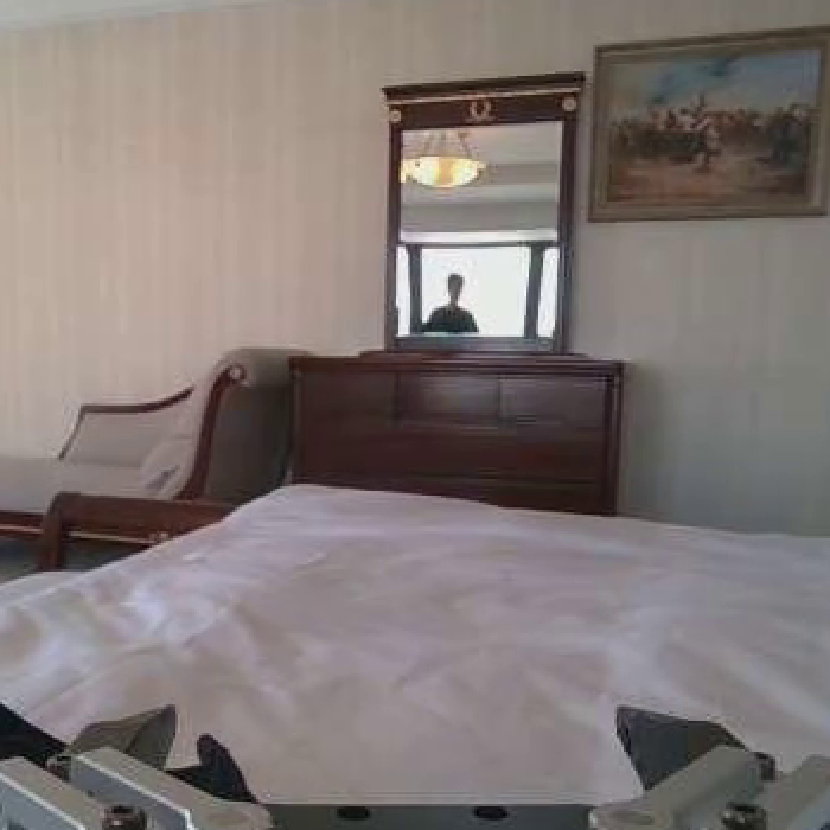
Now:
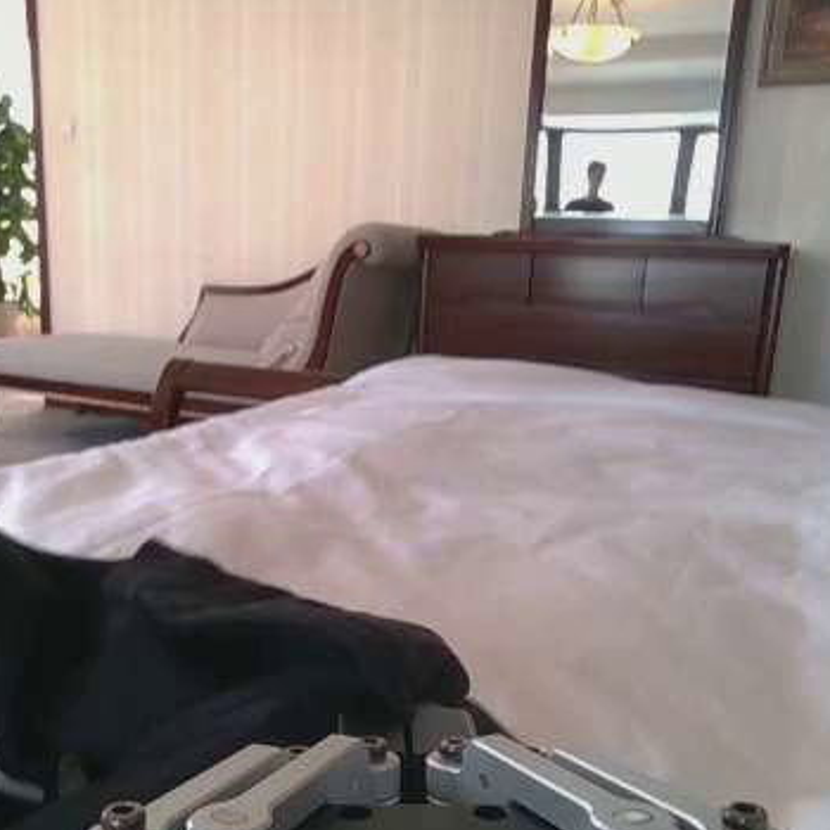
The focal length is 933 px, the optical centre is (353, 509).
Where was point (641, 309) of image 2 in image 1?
[498, 421]
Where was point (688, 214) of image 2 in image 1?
[539, 327]
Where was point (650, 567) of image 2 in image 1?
[486, 700]
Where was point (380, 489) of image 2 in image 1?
[262, 637]
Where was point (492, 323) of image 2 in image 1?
[362, 438]
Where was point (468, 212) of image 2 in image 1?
[336, 331]
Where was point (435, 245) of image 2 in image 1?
[306, 366]
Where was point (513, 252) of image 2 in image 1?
[379, 372]
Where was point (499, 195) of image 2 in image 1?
[364, 316]
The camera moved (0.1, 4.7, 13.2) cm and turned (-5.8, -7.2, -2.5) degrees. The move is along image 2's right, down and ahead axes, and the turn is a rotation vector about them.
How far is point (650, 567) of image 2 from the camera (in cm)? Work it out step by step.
Same point in image 1: (486, 700)
Lens distortion: small
Corrected for the turn = (486, 700) rotated by (5.8, 7.2, 2.5) degrees = (599, 615)
Shift in x = 599 − 650 = -51 px
Pixels from centre = 599 − 353 = 246 px
Depth = (focal length × move right − pixels from centre × move ahead) / shift = (933 × 0.1 − 246 × 13.2) / (-51) = (93.3 − 3247.2) / (-51) = -3153.9 / (-51) = 61.8 cm
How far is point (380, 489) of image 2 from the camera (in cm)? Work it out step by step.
Same point in image 1: (262, 637)
Lens distortion: small
Corrected for the turn = (262, 637) rotated by (5.8, 7.2, 2.5) degrees = (377, 540)
Shift in y = 540 − 489 = 51 px
Pixels from centre = 540 − 509 = 31 px
Depth = (focal length × move down − pixels from centre × move ahead) / shift = (933 × 4.7 − 31 × 13.2) / 51 = (4385.1 − 409.2) / 51 = 3975.9 / 51 = 78.0 cm
